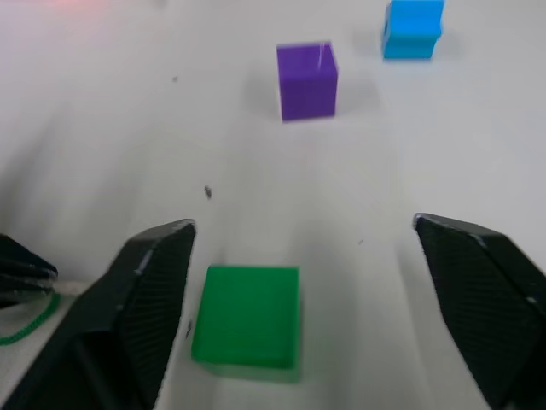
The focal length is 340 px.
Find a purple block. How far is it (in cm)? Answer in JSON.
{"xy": [308, 70], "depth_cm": 16.3}
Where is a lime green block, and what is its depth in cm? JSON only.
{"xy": [247, 328], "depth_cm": 9.6}
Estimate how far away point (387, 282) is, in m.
0.124
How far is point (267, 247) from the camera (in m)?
0.139
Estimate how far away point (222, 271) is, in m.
0.108
